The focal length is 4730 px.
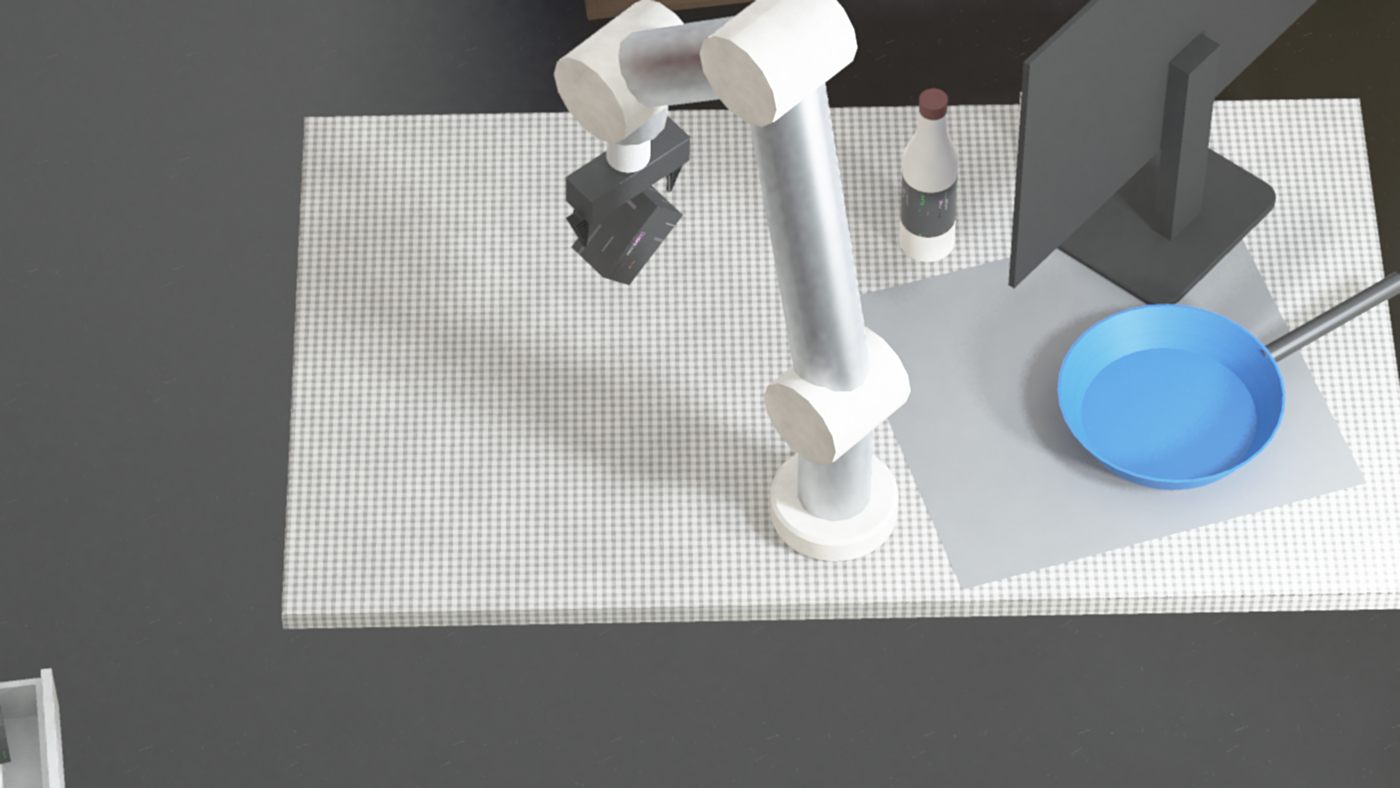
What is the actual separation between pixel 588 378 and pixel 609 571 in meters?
0.26

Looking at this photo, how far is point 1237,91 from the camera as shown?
6.38 metres

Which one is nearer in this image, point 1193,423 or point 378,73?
point 1193,423

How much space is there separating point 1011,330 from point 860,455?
1.145ft

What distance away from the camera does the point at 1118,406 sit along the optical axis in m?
5.03

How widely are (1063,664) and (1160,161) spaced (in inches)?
36.22

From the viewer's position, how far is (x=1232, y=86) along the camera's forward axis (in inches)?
251.19

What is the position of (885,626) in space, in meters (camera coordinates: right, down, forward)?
(0.229, 0.287, 5.828)

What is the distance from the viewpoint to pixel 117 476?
598.1cm

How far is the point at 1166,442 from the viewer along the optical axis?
4.99 m

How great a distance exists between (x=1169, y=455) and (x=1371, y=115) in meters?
1.49

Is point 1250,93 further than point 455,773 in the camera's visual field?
Yes

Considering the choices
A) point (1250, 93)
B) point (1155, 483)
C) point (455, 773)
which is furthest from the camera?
point (1250, 93)

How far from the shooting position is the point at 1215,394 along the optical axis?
5.03 meters

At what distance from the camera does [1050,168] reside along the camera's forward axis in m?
4.86

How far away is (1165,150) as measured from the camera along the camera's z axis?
5.06m

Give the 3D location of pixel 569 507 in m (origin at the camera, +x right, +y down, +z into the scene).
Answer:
(-0.137, 0.119, 4.952)

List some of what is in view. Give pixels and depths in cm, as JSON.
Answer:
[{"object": "bottle", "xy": [929, 183], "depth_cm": 505.6}, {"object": "monitor", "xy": [1138, 142], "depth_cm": 500.8}]
